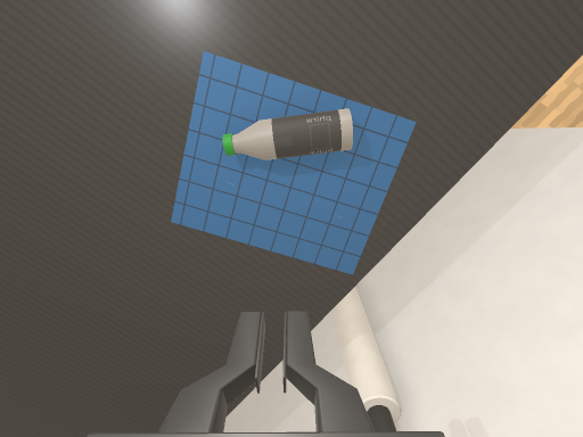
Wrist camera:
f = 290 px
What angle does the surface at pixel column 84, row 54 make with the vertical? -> 90°.
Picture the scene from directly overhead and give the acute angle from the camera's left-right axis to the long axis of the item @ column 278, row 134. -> 7°.
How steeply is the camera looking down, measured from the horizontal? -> 73°.
